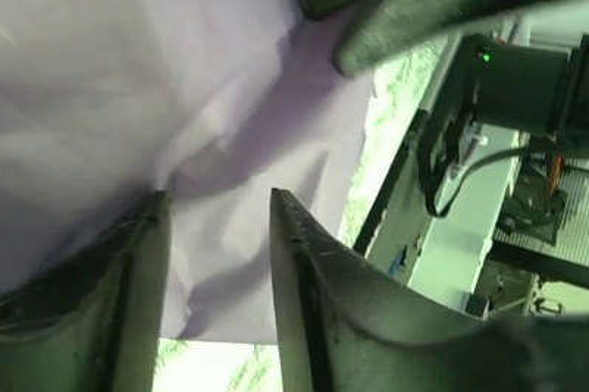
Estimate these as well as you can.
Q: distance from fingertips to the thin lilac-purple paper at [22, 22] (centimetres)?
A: 6.8 centimetres.
